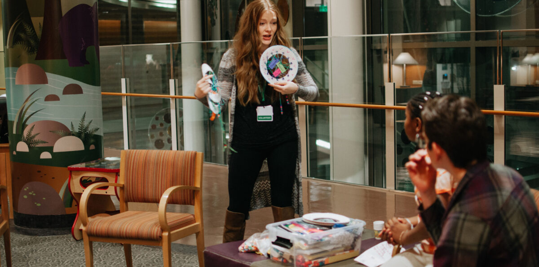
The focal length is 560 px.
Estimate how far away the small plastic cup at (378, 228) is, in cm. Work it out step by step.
Edge pixels: (378, 220), (378, 239)
Real size: about 9.9 cm
Apparent size = 239 - 220 = 19 px
Distance = focal length * real size / apparent size = 560 * 9.9 / 19 = 291.8 cm
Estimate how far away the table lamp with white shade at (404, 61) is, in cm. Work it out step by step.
Edge pixels: (416, 60), (402, 85)
Real size: about 28.7 cm
Apparent size = sqrt((416 - 402)^2 + (85 - 60)^2) = 29 px
Distance = focal length * real size / apparent size = 560 * 28.7 / 29 = 554.2 cm
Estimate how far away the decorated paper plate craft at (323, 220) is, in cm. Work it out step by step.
Edge pixels: (302, 219), (350, 219)
Real size: about 24.2 cm
Apparent size = 350 - 302 = 48 px
Distance = focal length * real size / apparent size = 560 * 24.2 / 48 = 282.3 cm
